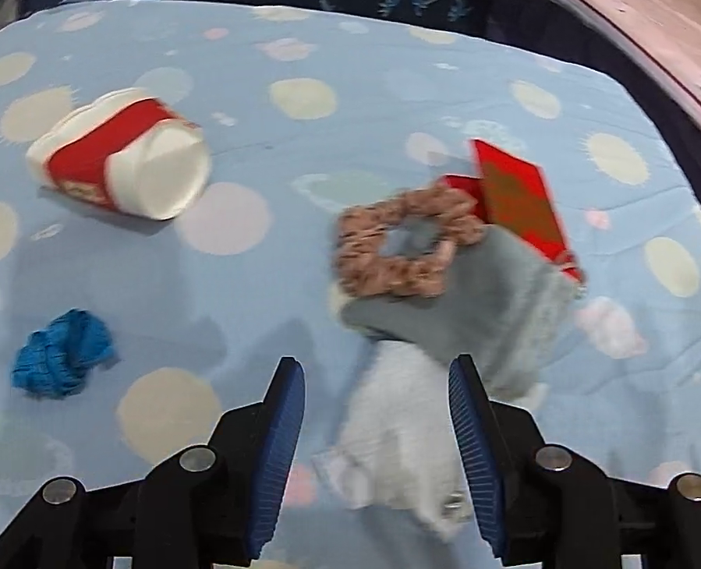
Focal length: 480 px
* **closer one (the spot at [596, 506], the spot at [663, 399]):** spot at [596, 506]
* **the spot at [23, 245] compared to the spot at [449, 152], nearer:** spot at [23, 245]
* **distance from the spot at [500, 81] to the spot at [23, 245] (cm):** 37.6
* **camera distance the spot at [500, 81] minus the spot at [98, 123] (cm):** 13.5
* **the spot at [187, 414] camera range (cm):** 19.3
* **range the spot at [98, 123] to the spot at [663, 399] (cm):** 36.2
